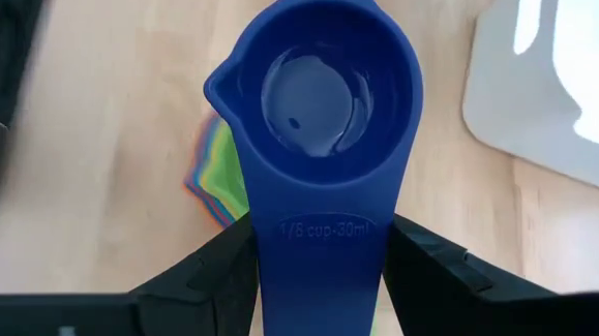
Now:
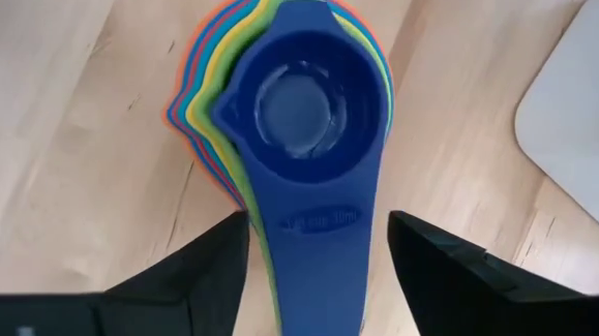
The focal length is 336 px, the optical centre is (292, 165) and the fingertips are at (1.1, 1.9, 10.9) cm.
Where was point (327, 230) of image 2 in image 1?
[330, 241]
